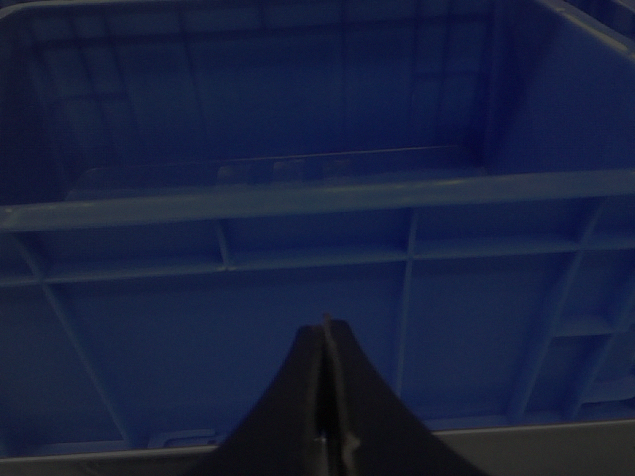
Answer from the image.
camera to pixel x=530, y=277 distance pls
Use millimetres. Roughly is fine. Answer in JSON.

{"result_mm": 192}

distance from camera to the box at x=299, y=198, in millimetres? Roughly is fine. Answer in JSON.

{"result_mm": 162}

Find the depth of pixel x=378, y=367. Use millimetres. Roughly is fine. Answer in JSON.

{"result_mm": 224}

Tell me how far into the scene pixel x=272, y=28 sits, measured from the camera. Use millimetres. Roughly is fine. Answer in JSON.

{"result_mm": 412}

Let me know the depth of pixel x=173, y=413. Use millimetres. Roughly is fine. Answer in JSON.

{"result_mm": 238}

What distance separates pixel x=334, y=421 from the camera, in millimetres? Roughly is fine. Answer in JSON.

{"result_mm": 88}

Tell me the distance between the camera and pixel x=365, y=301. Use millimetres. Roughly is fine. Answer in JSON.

{"result_mm": 197}

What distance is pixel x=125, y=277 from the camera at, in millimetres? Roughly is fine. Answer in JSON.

{"result_mm": 179}

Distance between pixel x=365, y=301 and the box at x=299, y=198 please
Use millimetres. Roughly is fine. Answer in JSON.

{"result_mm": 59}

